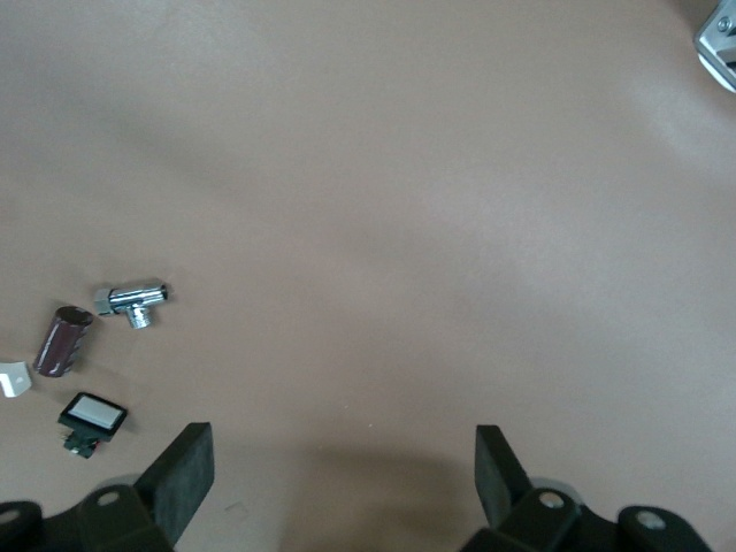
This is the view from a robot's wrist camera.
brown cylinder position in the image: (63, 339)
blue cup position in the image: not in frame
